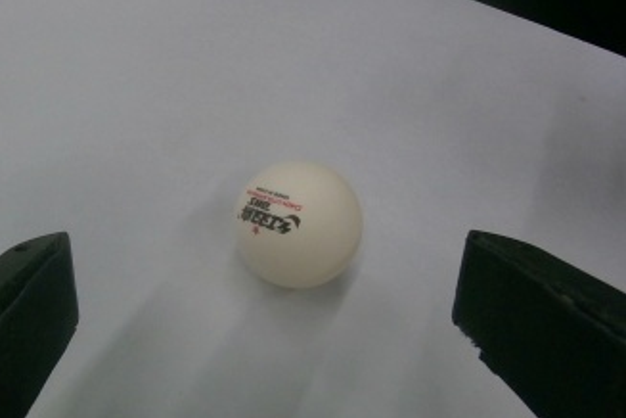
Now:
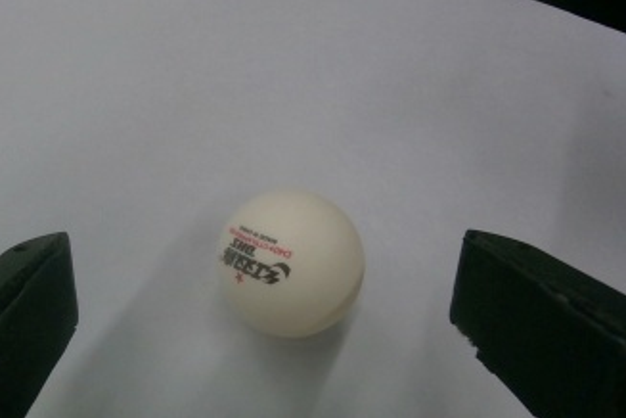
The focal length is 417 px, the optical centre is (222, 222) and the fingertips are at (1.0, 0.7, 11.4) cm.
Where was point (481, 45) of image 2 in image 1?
[467, 51]
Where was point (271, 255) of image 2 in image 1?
[283, 209]
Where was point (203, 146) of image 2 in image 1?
[215, 133]
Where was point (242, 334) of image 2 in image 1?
[255, 290]
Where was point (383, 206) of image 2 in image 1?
[379, 188]
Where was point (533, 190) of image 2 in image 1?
[514, 181]
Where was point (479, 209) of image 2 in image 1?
[465, 195]
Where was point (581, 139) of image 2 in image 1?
[557, 137]
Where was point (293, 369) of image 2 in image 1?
[301, 320]
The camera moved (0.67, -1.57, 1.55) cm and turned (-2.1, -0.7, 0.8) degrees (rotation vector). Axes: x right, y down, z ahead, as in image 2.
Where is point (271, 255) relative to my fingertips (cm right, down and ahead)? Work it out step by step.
Match in image 1: (283, 209)
Lens distortion: small
Without the rotation = (283, 209) rotated by (2.1, 0.7, -0.8) degrees = (288, 193)
Disparity in y = 193 - 255 = -62 px
Pixels from centre = 193 - 222 = -29 px
Depth = (focal length * move down - pixels from centre * move ahead) / disparity = (417 * (-1.57) - (-29) * 1.55) / (-62) = (-654.69 - (-44.95)) / (-62) = -609.74 / (-62) = 9.8 cm
Right of the camera = (x - centre x) * depth / focal length = (271 - 222) * 9.8 / 417 = 1.2 cm
Down from the camera = (y - centre y) * depth / focal length = (255 - 222) * 9.8 / 417 = 0.8 cm
From the fingertips = (right, down, depth) - fingertips = (1.2, 0.8, 9.8) - (1.0, 0.7, 11.4) = (0.2, 0.1, -1.6) cm
Between the fingers? yes
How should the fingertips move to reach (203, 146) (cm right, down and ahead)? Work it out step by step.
Match in image 1: (215, 133)
Lens distortion: small
Without the rotation = (215, 133) rotated by (2.1, 0.7, -0.8) degrees = (219, 117)
Disparity in y = 117 - 146 = -29 px
Pixels from centre = 117 - 222 = -105 px
Depth = (focal length * move down - pixels from centre * move ahead) / disparity = (417 * (-1.57) - (-105) * 1.55) / (-29) = (-654.69 - (-162.75)) / (-29) = -491.94 / (-29) = 17.0 cm
Right of the camera = (x - centre x) * depth / focal length = (203 - 222) * 17.0 / 417 = -0.8 cm
Down from the camera = (y - centre y) * depth / focal length = (146 - 222) * 17.0 / 417 = -3.1 cm
From the fingertips = (right, down, depth) - fingertips = (-0.8, -3.1, 17.0) - (1.0, 0.7, 11.4) = (-1.8, -3.8, 5.6) cm
Between the fingers? no
